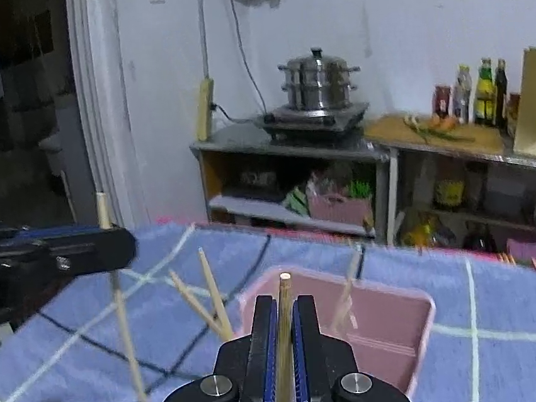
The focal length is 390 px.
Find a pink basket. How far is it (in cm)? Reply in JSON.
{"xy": [326, 206], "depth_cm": 132.5}
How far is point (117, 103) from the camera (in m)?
1.16
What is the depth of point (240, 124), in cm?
160.4
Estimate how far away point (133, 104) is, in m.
1.18
